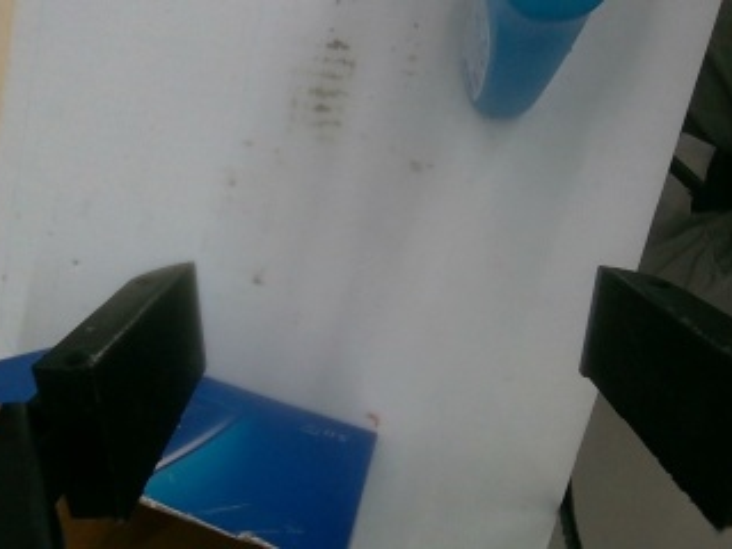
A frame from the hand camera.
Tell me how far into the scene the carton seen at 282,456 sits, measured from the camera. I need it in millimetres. 297 mm
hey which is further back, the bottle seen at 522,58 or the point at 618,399 The bottle seen at 522,58
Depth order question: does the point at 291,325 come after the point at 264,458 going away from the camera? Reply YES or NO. YES
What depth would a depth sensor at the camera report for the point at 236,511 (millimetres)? 234 mm
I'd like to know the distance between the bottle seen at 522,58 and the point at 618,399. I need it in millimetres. 193 mm
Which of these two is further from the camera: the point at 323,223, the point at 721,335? The point at 323,223
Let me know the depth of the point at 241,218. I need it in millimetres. 370 mm
